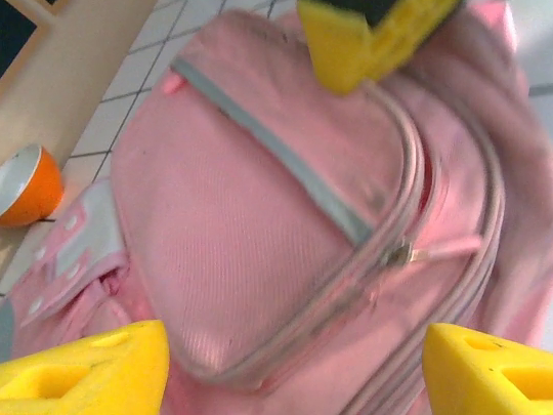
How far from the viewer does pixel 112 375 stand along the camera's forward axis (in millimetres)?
69

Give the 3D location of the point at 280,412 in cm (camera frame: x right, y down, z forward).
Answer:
(0.1, 7.7, 15.4)

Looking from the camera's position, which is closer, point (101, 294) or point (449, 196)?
point (449, 196)

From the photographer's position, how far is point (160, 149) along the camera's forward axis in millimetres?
248

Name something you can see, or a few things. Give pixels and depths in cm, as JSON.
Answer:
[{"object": "grey trim strip", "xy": [287, 157], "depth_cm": 17.4}]

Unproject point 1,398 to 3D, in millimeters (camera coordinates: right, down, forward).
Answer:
(-42, 29, 64)

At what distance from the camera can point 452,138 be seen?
182 mm

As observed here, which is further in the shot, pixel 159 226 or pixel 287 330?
pixel 159 226

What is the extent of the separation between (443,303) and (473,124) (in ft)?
0.277

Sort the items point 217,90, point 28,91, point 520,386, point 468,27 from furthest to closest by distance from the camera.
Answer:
1. point 28,91
2. point 217,90
3. point 468,27
4. point 520,386

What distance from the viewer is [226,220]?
0.187 m

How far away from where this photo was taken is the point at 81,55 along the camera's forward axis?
2.092 feet

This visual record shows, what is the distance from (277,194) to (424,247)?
6.5 centimetres

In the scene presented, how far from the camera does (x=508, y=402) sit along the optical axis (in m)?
0.061

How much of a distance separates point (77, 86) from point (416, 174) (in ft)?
2.067

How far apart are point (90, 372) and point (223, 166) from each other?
0.472 ft

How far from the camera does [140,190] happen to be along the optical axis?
0.238 meters

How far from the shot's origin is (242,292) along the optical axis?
16.3 centimetres
